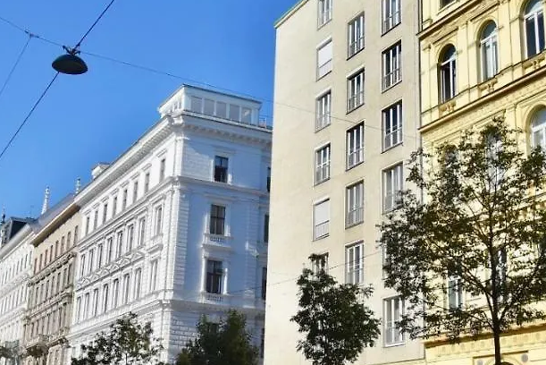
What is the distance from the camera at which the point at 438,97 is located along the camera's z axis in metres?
34.0

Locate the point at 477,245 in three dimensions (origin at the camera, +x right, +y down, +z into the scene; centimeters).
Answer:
(512, 157, 2250)

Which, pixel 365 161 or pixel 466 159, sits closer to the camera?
pixel 466 159

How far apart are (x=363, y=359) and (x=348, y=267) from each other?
13.1 feet

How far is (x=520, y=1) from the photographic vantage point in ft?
99.7

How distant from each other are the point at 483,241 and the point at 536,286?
4.95 feet

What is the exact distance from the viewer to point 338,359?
28.5 m

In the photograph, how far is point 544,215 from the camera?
63.9 feet

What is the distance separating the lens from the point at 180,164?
177 feet

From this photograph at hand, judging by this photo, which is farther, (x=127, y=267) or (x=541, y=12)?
(x=127, y=267)

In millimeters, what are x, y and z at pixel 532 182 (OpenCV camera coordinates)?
(6005, -12, 20829)

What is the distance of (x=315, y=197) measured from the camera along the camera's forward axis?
4118cm

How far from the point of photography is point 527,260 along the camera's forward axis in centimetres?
2284

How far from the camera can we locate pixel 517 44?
3015 cm

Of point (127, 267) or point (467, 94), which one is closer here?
point (467, 94)

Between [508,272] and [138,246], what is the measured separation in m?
38.7

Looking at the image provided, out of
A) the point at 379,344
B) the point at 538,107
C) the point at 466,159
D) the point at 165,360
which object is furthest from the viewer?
the point at 165,360

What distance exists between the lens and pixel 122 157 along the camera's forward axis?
207 feet

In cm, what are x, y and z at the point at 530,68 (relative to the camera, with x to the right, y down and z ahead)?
(834, -370, 2908)

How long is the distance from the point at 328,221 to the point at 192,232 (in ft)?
50.4

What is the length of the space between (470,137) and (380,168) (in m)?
6.71

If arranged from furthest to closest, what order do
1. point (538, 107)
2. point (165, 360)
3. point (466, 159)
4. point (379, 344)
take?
point (165, 360), point (379, 344), point (538, 107), point (466, 159)

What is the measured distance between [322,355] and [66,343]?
44.5 meters
